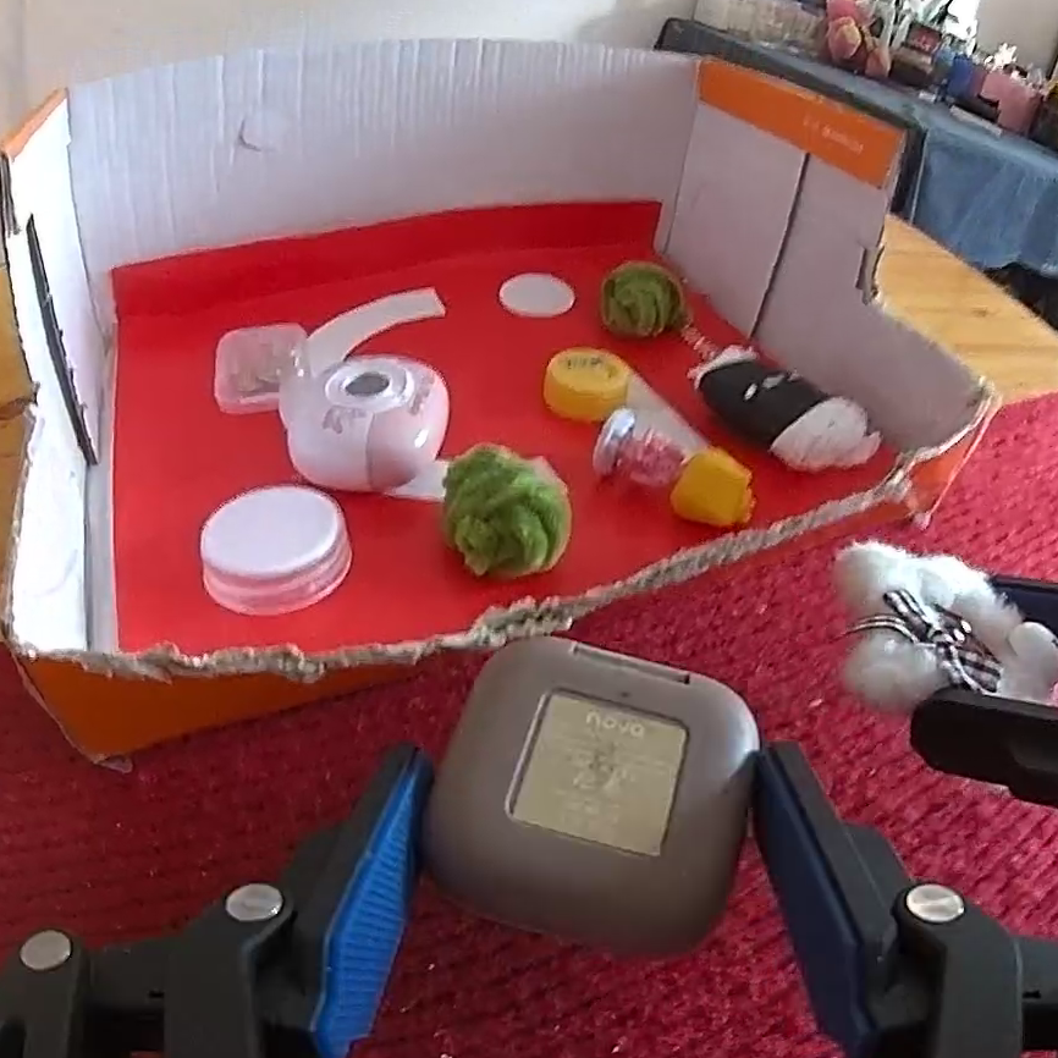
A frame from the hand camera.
Q: Along the camera's left-right direction, which way would the white fluffy star toy have to move to get farther from the pink round dispenser: left or right?
1. left 2. right
A: 2.
Q: Looking through the camera, which side of the yellow cap @ (587,384) does the pink round dispenser sit on, right or left?
1. left 2. right
A: 1.
Q: When shrinking the frame from the right edge only, which survives the crop longest, the white jar lid or the white fluffy star toy?
1. the white fluffy star toy 2. the white jar lid
A: 2.
Q: Looking at this photo's reflection in a mirror, which side of the picture is the white jar lid on, left or right?
1. right 2. left
A: 1.
